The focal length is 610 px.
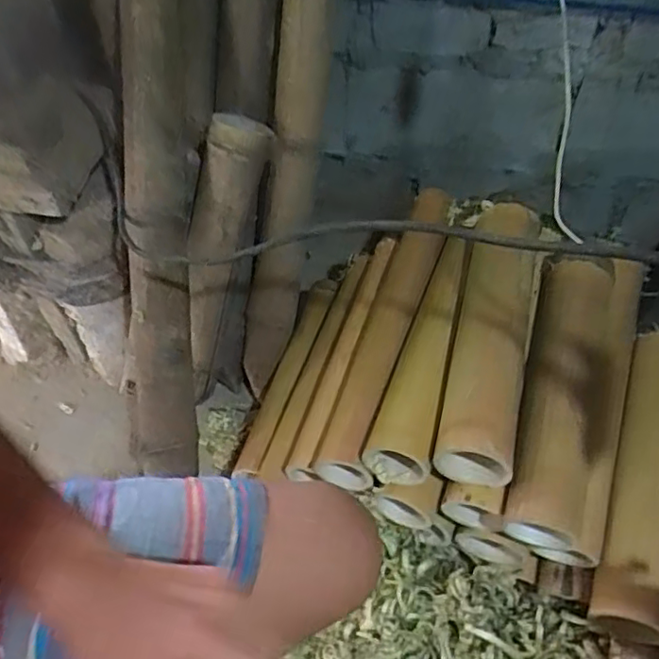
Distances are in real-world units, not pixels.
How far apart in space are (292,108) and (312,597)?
51.3cm

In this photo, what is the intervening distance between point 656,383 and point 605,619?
10.63 inches

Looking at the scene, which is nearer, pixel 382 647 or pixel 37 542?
pixel 37 542

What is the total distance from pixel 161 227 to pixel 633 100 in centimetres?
83.4

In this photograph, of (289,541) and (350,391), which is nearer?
(289,541)

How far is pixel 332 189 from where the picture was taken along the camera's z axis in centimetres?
114.8

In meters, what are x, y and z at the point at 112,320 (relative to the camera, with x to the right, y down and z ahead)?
(-0.312, -0.013, 0.877)

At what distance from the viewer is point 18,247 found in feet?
2.523

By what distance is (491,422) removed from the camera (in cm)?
58.0

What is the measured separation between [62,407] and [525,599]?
2.338 ft

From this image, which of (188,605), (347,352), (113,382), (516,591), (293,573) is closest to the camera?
(188,605)

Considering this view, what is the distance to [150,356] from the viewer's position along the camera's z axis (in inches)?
29.07

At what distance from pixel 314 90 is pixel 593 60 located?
0.615 m

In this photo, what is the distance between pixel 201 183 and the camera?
711 millimetres

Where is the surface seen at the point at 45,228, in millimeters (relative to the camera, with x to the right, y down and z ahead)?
(-355, -127, 762)

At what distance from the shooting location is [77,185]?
0.739 meters

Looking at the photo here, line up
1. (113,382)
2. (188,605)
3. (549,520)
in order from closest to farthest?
(188,605) < (549,520) < (113,382)

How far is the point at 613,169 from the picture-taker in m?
1.182

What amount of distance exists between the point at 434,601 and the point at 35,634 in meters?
0.404

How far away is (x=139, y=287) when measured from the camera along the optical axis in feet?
2.349

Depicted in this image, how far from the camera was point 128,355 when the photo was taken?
0.899 m

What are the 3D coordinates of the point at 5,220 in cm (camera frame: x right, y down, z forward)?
(-39.2, -13.2, 73.6)

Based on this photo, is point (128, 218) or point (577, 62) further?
point (577, 62)
